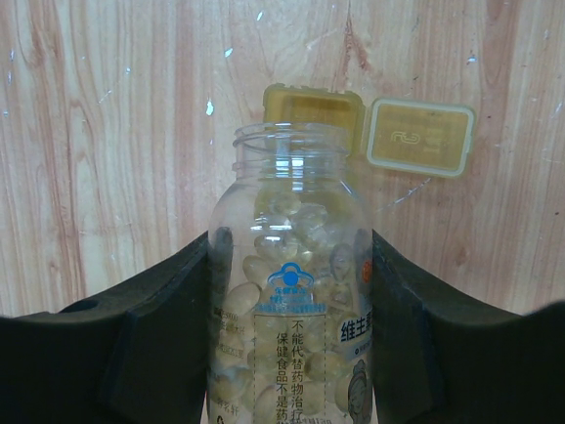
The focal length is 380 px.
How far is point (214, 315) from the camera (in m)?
0.11
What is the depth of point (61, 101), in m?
0.18
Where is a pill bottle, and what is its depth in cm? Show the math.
Location: (289, 231)
Edge pixels: (211, 273), (371, 273)
Apparent size = 371 - 211 = 160 px
Physical size: about 4.6 cm
Distance from the camera = focal length * physical size / apparent size = 380 * 4.6 / 160 = 10.9 cm
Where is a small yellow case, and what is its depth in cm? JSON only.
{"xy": [413, 136], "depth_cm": 15.2}
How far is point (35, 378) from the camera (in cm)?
4.9
